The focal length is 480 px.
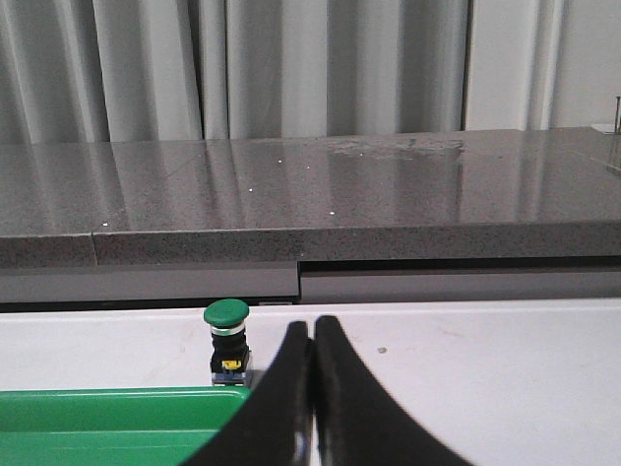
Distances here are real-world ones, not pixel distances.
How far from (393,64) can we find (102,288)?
2.605 ft

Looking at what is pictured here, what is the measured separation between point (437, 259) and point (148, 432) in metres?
0.345

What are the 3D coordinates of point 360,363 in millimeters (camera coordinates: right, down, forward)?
(9, 24, 92)

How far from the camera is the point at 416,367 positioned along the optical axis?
45.4cm

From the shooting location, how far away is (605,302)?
55.2cm

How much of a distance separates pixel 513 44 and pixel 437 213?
682 mm

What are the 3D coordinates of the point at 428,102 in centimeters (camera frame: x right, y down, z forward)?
(27.5, -30.3, 112.9)

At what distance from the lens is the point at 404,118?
44.67 inches

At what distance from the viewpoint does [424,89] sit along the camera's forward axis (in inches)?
44.20

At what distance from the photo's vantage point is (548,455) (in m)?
0.356

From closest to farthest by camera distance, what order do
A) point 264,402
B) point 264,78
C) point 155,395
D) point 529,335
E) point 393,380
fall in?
1. point 264,402
2. point 155,395
3. point 393,380
4. point 529,335
5. point 264,78

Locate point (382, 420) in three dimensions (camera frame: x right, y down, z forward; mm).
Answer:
(11, 28, 72)

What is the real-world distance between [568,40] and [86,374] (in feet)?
3.583

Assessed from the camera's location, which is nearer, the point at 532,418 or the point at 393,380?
the point at 532,418

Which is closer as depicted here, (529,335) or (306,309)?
(529,335)

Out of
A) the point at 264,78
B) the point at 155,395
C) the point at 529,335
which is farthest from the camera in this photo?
the point at 264,78

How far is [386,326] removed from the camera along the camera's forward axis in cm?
52.4

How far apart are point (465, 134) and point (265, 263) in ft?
2.298

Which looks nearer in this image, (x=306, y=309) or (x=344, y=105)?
(x=306, y=309)

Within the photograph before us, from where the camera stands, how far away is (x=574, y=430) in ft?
1.240

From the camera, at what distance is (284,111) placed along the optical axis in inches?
45.52

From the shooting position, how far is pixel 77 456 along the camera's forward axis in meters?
0.369

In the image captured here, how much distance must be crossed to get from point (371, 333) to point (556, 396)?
176mm
